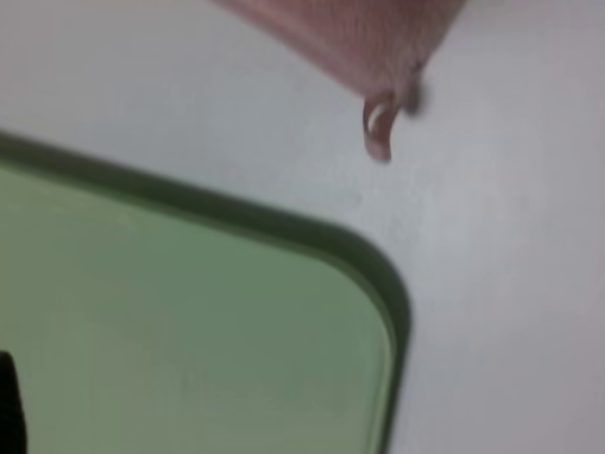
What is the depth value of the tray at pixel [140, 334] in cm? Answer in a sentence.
It's roughly 31.4 cm from the lens.
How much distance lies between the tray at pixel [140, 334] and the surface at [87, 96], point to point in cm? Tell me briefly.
About 10.5 cm apart.
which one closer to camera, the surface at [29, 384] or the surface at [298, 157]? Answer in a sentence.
It looks like the surface at [298, 157] is nearer.
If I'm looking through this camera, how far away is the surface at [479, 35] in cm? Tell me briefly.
Roughly 21.8 cm.
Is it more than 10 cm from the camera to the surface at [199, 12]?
yes
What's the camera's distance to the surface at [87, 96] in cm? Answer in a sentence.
The camera is 27.7 cm from the surface at [87, 96].
